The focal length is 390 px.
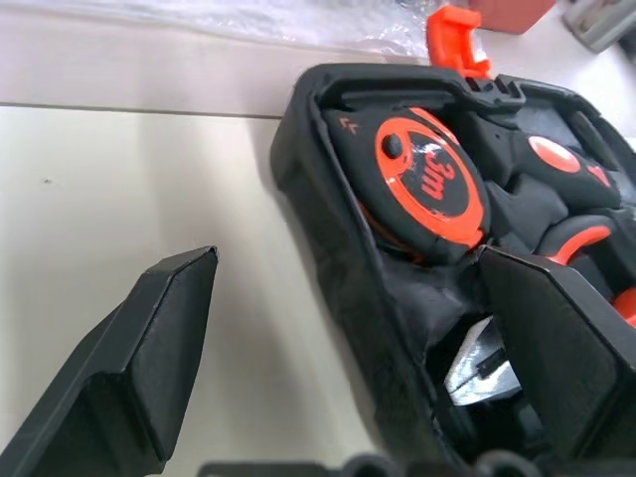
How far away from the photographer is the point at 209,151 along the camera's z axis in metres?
0.14

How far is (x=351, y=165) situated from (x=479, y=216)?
0.167ft

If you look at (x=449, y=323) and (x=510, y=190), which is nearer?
(x=449, y=323)

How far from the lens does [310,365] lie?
0.12m

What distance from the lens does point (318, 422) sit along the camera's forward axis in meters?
0.11

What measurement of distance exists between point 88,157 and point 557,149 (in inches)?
7.67

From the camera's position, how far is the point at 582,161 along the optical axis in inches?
7.31

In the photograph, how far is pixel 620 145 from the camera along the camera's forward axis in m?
0.23

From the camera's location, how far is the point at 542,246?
0.15 m

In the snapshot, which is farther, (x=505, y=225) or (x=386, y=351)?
(x=505, y=225)

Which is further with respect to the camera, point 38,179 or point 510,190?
point 510,190

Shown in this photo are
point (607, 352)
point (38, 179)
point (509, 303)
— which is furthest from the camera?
point (38, 179)

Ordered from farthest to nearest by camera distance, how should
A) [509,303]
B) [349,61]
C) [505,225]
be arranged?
[349,61] → [505,225] → [509,303]

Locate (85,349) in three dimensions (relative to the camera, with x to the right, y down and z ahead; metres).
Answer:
(-0.037, 0.018, 0.062)

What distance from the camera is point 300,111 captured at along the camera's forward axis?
0.12 meters

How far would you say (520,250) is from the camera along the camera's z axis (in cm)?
14.8

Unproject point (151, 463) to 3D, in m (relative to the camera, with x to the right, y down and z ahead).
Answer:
(-0.030, 0.040, 0.069)

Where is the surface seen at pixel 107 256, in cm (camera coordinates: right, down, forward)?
(-5.9, 0.5, 10.8)

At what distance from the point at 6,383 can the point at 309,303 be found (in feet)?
0.26

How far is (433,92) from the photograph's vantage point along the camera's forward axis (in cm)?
16.2

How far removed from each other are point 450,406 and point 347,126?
89 mm

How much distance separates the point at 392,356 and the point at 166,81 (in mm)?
124

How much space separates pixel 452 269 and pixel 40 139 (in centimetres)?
13.3
